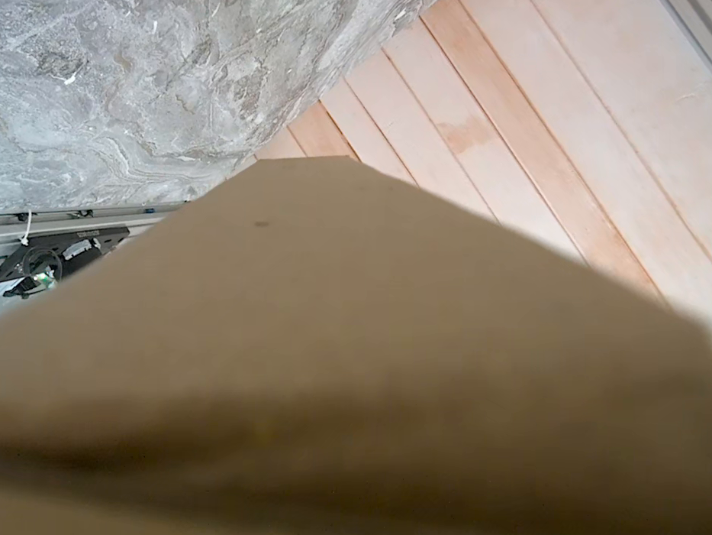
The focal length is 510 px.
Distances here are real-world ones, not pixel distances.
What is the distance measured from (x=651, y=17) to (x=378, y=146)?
1.273 feet

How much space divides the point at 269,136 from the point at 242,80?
0.259 m

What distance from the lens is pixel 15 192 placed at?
1.226ft

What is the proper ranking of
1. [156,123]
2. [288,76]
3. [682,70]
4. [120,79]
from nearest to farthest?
[120,79] → [156,123] → [288,76] → [682,70]

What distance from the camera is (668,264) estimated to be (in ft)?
2.757

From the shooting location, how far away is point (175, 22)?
1.109 ft

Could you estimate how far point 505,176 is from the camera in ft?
2.754

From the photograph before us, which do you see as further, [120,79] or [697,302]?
[697,302]

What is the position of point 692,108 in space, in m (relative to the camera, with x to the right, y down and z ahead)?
(0.442, -0.204, 0.806)

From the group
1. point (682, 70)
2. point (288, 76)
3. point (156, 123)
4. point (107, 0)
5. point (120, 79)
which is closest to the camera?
point (107, 0)

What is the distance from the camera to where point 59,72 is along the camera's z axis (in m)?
0.290

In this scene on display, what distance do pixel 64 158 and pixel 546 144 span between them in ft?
2.230

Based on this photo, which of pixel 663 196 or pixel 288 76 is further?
pixel 663 196

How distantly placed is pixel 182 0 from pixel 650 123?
710 millimetres

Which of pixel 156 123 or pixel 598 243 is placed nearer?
pixel 156 123

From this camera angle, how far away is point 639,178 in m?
0.825

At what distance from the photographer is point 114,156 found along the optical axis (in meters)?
0.447

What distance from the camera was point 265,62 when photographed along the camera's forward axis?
50.7 cm

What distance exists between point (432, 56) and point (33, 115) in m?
0.639

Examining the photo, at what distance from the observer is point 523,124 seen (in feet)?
2.710

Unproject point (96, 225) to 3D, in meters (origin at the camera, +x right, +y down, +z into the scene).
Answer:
(-0.314, -0.047, 0.569)

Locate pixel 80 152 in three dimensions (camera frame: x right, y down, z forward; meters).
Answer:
(-0.233, -0.091, 0.395)

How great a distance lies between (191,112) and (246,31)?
10.5 centimetres
